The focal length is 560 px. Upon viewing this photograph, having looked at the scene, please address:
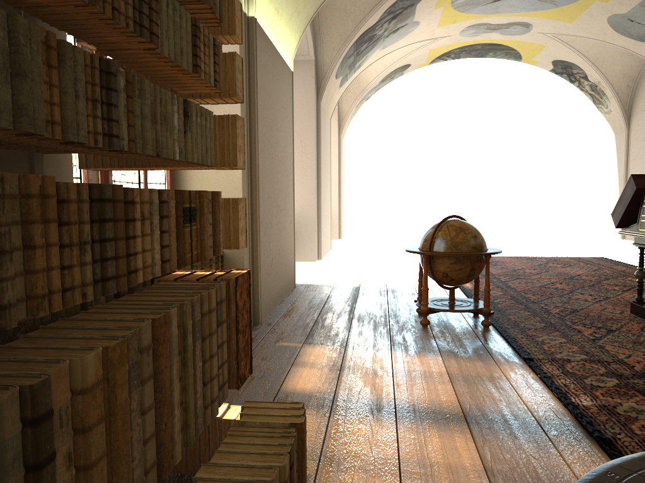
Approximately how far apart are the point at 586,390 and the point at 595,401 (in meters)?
0.27

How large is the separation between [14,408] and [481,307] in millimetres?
6734

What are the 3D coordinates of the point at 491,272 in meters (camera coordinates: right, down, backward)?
(3.72, 0.44, -12.29)

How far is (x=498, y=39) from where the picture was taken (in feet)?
67.8

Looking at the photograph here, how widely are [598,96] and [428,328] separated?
63.1ft

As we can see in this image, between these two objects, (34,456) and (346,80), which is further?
(346,80)

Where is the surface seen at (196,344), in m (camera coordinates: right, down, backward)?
(-0.51, 0.38, -2.28)

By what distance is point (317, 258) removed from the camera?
15.1m

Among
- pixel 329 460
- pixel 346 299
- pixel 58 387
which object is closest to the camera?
pixel 58 387

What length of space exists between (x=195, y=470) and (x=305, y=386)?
1.78 m

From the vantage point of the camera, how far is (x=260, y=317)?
24.7ft

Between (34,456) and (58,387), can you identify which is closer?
(34,456)

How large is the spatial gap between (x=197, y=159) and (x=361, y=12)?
12.6 metres

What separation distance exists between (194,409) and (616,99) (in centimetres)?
2308

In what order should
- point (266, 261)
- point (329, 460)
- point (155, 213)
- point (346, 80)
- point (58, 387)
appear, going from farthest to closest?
point (346, 80), point (266, 261), point (329, 460), point (155, 213), point (58, 387)

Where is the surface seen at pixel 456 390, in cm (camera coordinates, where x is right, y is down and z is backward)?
(116, 120, -486)

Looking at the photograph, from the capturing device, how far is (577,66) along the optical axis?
69.4 ft

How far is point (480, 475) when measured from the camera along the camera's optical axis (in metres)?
3.37

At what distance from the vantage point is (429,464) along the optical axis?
352 cm

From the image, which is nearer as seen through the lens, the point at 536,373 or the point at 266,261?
the point at 536,373

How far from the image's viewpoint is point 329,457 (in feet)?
11.9

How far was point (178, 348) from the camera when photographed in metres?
2.13

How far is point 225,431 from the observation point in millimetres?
3274
